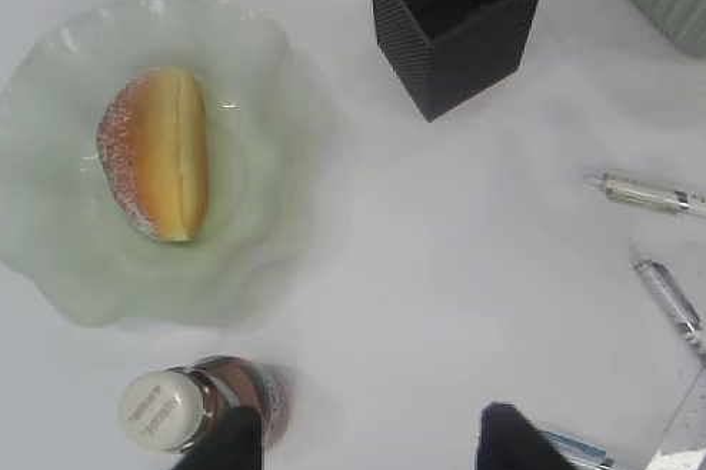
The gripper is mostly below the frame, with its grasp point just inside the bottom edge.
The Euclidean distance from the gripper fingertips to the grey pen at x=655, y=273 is 362 mm.
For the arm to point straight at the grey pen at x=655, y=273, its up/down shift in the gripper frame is 84 mm down.
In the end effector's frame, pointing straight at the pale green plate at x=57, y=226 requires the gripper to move down.
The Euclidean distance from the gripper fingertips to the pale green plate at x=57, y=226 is 391 mm.
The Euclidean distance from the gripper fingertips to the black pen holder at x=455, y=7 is 419 mm.
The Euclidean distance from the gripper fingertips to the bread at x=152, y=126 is 352 mm.
